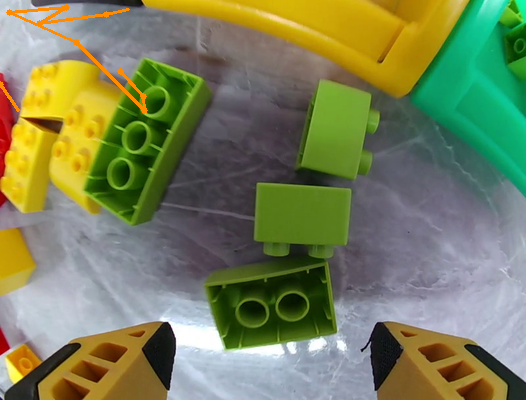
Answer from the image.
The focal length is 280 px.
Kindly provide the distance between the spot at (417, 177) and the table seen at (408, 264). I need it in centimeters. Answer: 4.2
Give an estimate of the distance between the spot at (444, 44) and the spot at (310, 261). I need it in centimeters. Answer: 9.4
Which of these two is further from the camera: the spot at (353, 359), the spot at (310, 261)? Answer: spot at (353, 359)
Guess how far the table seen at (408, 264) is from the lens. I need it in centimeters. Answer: 12.1
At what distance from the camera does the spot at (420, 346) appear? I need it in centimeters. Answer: 6.7
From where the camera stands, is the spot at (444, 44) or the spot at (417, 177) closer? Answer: spot at (444, 44)
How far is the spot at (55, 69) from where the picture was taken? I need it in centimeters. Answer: 9.9
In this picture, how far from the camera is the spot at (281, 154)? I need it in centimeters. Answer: 11.9
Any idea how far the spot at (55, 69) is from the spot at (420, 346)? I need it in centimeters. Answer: 20.2
